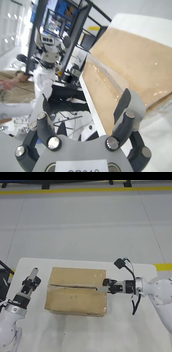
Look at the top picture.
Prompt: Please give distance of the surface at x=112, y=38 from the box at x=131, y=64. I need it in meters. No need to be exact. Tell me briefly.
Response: Roughly 0.14m.

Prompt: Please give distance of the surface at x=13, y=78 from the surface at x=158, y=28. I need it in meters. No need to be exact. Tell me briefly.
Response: Roughly 1.13m.

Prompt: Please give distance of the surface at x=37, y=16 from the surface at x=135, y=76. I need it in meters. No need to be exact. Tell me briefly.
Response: Roughly 0.72m.

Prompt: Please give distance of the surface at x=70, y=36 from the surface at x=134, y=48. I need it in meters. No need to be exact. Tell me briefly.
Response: Roughly 0.87m.

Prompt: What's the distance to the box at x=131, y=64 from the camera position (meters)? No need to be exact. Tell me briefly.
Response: About 0.19m.

